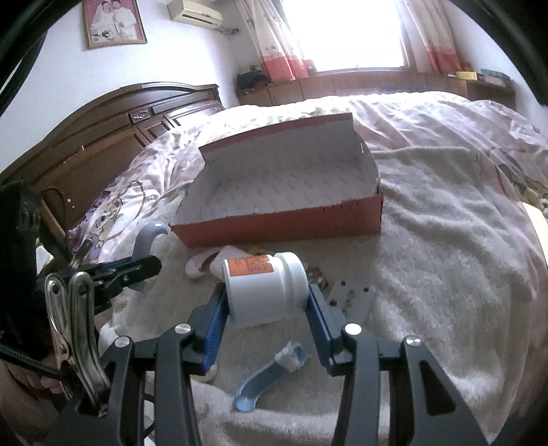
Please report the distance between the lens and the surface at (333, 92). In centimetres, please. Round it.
183 cm
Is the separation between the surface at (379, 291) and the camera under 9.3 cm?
No
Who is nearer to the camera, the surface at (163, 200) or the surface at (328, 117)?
The surface at (328, 117)
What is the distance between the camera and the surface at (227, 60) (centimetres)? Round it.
192 cm
